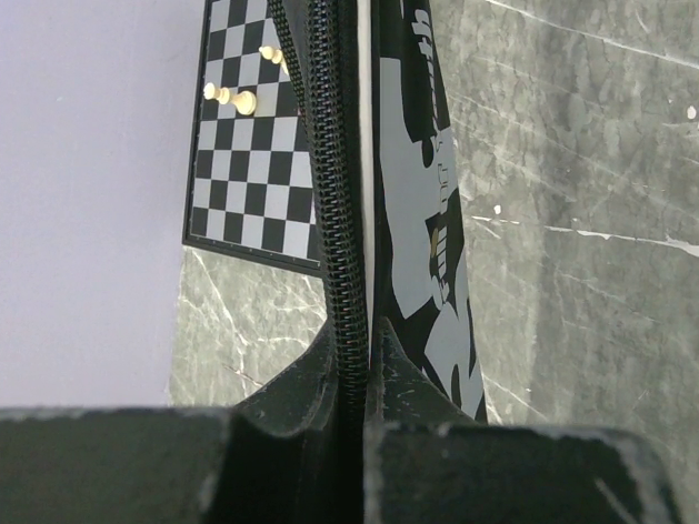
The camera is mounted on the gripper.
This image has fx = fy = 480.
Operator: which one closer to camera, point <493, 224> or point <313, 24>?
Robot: point <313, 24>
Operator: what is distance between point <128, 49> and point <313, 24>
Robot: 59.0 cm
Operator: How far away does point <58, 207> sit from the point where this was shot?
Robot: 56.2 cm
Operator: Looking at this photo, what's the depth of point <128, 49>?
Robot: 58.5 cm
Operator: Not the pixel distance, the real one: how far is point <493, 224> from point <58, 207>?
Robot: 48.1 cm
